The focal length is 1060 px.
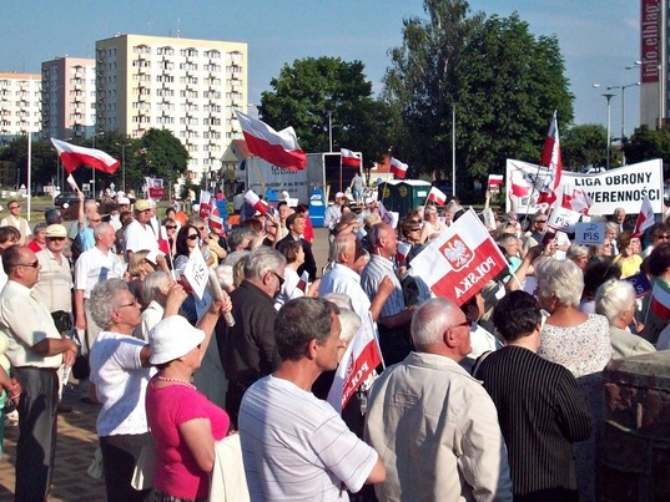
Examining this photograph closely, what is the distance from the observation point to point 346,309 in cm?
530

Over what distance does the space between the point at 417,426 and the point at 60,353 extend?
3.92 m

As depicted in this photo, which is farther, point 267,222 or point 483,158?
point 483,158

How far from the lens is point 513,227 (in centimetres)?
1266

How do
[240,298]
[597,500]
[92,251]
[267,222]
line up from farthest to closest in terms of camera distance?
[267,222]
[92,251]
[240,298]
[597,500]

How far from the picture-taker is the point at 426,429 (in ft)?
13.9

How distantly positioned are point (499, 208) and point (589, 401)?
174ft

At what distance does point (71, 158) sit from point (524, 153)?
51.4 m

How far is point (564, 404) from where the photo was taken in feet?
14.9

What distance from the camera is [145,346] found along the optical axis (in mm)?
5809

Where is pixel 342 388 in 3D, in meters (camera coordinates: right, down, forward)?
(0.04, 0.69, 5.33)

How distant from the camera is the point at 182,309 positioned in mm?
9083

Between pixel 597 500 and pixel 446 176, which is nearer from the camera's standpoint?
pixel 597 500

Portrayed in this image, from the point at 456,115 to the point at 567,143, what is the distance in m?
8.71

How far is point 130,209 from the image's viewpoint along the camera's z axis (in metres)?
15.0

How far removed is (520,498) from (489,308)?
13.9 feet

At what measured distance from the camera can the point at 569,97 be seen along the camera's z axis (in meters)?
69.4

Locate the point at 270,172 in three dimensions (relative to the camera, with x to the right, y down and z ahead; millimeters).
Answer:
(-1298, -1583, 21495)

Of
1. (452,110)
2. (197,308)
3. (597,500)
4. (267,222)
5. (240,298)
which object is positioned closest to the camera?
(597,500)

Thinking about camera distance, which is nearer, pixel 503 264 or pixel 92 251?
pixel 503 264

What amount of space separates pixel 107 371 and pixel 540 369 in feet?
8.49

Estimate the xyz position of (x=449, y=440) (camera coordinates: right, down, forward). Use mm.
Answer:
(460, 761, 4203)

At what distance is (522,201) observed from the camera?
20.0 meters
